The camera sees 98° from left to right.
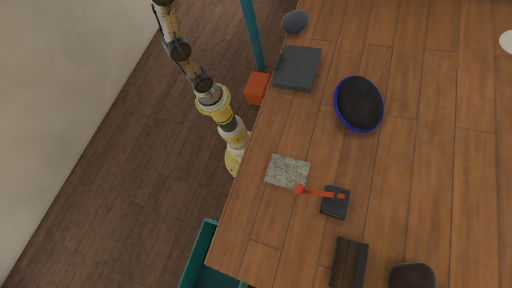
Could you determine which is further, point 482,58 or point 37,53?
point 37,53

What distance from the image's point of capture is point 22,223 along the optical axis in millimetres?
1886

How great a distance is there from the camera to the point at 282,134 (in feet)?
3.535

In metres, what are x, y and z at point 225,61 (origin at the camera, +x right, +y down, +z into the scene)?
(-0.320, -0.865, 2.339)

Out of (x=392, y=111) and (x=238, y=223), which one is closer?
(x=238, y=223)

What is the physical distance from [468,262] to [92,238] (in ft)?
7.857

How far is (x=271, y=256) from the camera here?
88.5 centimetres

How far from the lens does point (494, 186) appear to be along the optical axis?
83.5 centimetres

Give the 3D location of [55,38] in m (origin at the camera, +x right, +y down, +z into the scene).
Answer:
(-1.629, -0.857, 1.811)

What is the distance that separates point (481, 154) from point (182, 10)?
3.153 meters

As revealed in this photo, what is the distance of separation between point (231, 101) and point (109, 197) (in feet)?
4.565

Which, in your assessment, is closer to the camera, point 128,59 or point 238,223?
point 238,223

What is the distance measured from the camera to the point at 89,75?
6.957 ft

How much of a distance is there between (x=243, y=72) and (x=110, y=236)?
6.142 ft

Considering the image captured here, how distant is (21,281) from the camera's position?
1.834 metres

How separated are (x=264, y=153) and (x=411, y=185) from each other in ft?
2.018

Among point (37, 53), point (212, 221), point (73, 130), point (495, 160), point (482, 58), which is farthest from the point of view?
point (73, 130)

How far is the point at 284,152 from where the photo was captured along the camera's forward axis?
1041mm

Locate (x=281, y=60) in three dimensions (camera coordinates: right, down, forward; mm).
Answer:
(137, -449, 1199)

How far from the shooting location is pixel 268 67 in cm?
220.2

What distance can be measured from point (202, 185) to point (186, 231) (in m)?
0.370

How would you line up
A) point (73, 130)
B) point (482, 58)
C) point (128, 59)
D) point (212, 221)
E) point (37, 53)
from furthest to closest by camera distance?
point (128, 59), point (73, 130), point (37, 53), point (212, 221), point (482, 58)

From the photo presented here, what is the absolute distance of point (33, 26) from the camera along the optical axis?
167.0 centimetres
